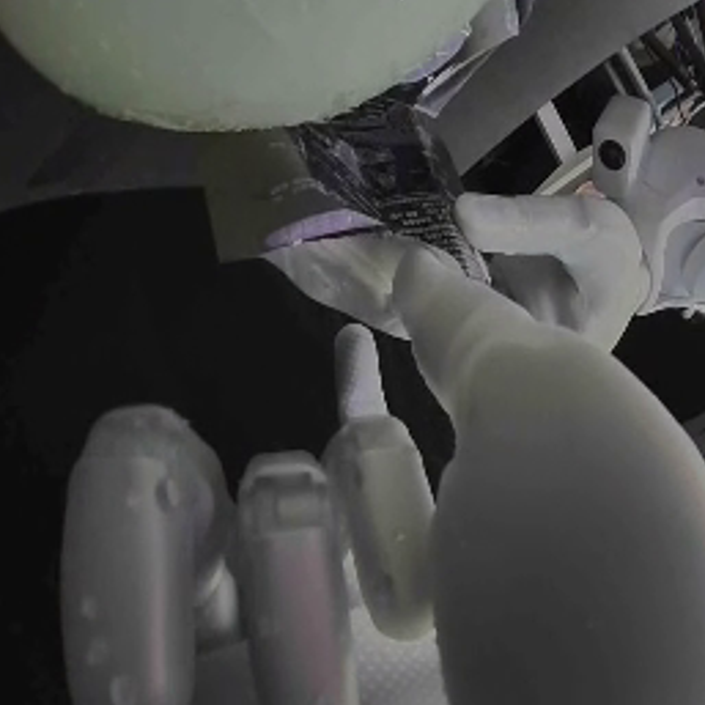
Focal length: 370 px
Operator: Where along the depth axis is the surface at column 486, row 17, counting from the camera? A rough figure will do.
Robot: Somewhere near 28 centimeters.
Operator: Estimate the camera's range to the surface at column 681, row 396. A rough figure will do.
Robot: Around 197 centimeters.
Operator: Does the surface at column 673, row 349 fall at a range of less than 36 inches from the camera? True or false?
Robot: false
